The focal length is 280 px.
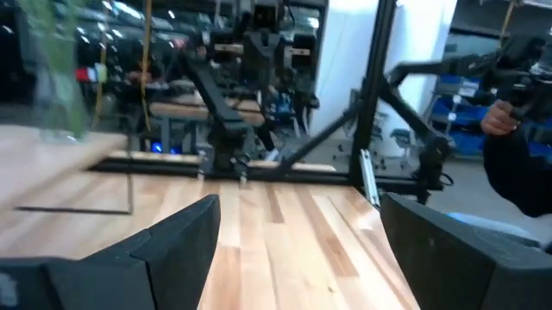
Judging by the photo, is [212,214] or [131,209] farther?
[131,209]

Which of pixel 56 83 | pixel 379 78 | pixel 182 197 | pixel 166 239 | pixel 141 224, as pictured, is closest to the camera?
pixel 166 239

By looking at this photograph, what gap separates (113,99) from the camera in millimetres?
3965

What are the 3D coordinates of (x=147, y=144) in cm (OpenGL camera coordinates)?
(-117.7, 12.3, -252.1)

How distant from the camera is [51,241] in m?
0.416

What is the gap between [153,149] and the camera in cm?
246.2

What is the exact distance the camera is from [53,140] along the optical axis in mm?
390

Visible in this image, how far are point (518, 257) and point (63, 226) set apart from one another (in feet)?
1.885

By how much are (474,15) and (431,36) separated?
79.6 centimetres

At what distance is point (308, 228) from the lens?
21.67 inches

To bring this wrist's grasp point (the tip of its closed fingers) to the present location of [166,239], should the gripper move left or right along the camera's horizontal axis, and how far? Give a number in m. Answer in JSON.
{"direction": "left", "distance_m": 0.038}

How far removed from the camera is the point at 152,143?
2503 mm

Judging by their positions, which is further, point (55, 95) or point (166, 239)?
point (55, 95)

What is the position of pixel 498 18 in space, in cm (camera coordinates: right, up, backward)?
(311.0, 197.1, -390.3)

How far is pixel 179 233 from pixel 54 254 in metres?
0.446

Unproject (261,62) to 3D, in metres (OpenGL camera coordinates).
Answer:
(-0.028, 0.164, -0.480)

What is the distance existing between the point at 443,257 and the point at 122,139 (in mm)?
494

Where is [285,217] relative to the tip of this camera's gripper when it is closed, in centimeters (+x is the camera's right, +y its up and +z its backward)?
(0.7, -10.5, -47.4)

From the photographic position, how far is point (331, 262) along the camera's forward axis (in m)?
0.453

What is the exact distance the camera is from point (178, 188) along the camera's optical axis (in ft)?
2.165

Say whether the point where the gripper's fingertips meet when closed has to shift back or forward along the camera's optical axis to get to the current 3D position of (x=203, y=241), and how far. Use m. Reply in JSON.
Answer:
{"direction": "back", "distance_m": 0.022}

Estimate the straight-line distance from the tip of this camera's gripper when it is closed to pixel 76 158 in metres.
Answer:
0.357

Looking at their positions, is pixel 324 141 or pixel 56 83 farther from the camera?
pixel 324 141

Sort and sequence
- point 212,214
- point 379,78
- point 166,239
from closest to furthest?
point 166,239, point 212,214, point 379,78

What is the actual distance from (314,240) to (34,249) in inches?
16.95

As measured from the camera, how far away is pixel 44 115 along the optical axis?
38.9cm

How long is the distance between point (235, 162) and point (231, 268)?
36.5 centimetres
